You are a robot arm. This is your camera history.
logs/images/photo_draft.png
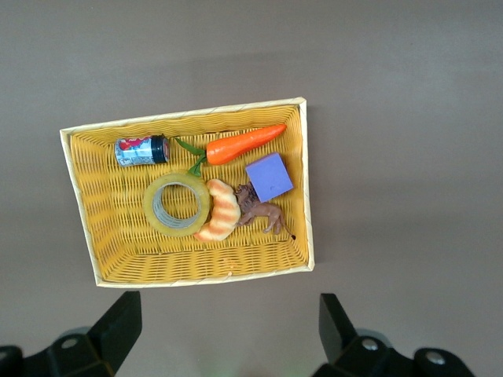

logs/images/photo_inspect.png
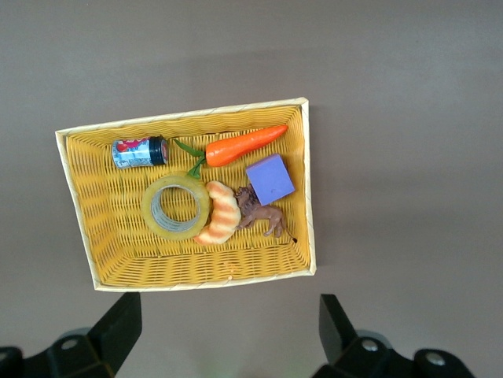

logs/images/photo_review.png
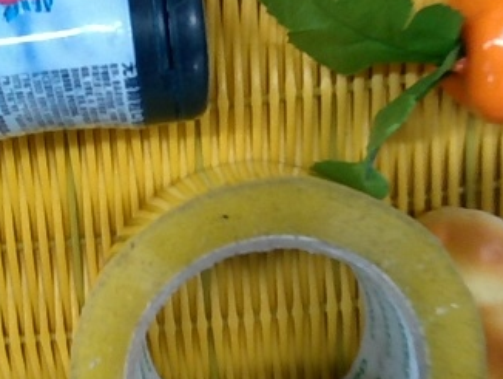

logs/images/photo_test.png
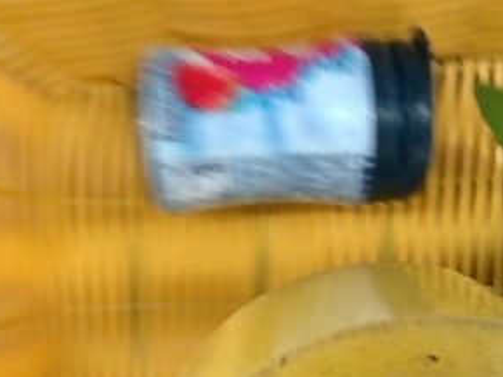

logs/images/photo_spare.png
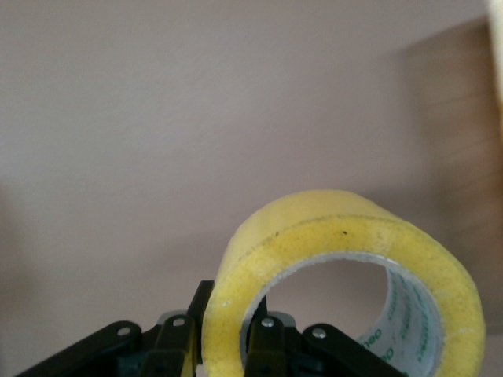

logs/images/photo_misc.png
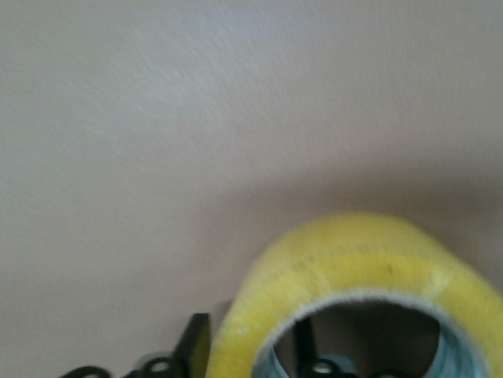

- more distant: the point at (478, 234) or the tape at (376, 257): The point at (478, 234).
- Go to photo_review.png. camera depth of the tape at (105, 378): 155 mm.
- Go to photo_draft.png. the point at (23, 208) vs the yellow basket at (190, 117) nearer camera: The yellow basket at (190, 117).
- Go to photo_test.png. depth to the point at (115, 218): 236 mm.
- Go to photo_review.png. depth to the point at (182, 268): 153 mm.
